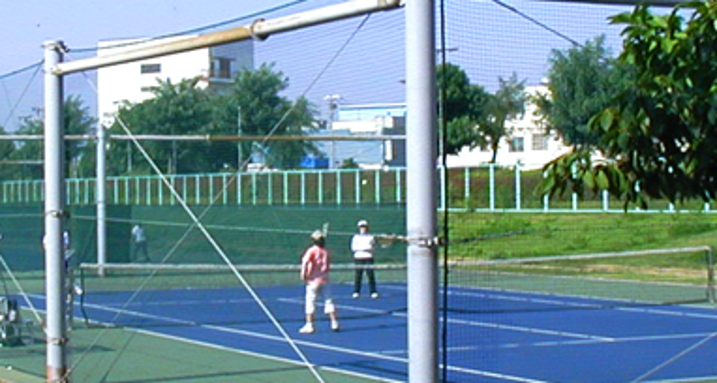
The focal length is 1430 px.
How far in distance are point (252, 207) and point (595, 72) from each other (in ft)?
28.3

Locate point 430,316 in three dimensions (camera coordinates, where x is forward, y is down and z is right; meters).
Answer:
(9.16, 0.80, 0.46)

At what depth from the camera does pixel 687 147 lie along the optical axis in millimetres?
5038

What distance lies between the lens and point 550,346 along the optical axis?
68.2ft

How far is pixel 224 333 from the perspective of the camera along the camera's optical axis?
2233 centimetres

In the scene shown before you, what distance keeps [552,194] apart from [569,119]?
4213 mm

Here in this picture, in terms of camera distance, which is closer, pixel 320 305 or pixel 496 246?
pixel 496 246

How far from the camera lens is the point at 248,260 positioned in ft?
78.0

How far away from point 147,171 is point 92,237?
12419 mm

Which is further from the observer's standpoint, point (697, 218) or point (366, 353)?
point (366, 353)

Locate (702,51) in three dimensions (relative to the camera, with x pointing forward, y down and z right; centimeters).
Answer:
(480, -46, 114)

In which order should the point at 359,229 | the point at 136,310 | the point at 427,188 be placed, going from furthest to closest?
the point at 136,310, the point at 359,229, the point at 427,188

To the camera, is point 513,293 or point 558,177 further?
point 513,293

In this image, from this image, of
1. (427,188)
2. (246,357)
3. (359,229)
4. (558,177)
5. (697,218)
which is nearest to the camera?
(558,177)

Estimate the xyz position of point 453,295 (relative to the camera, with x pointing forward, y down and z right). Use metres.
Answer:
(25.60, 1.86, 1.69)

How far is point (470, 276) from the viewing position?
21.0m

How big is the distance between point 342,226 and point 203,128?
12.9 feet

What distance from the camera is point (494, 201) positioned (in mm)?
10743

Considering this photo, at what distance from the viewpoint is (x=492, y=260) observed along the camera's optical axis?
14304 millimetres

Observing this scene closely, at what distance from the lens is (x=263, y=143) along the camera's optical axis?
1253 centimetres

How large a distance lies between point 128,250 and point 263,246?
7.06 meters

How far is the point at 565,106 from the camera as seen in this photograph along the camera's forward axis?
9773 mm

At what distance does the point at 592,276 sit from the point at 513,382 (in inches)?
266
